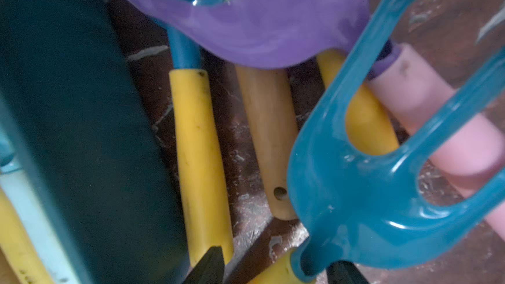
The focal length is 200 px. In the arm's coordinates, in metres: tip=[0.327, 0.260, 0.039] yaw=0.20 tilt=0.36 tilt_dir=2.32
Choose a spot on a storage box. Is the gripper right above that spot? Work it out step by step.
Storage box: pixel (75, 125)
Going straight down, the gripper lands at: (282, 223)
Gap right in the picture ≈ -0.071 m
Gap up in the picture ≈ 0.059 m
Picture right, in the arm's axes = (cos(yaw), sin(yaw)) = (cos(0.20), sin(0.20)) = (0.980, 0.199)
Picture up, in the arm's axes = (-sin(yaw), cos(yaw)) = (-0.199, 0.980)
Move = gap right · picture right + gap up · picture up = -0.071 · (0.980, 0.199) + 0.059 · (-0.199, 0.980) = (-0.081, 0.044) m
Goal = tip + move = (0.327, 0.260) + (-0.081, 0.044) = (0.246, 0.304) m
Distance to move = √((-0.081)² + 0.044²) = 0.092 m
Lined up (within 0.02 m)? 0.092 ≥ 0.02, so no
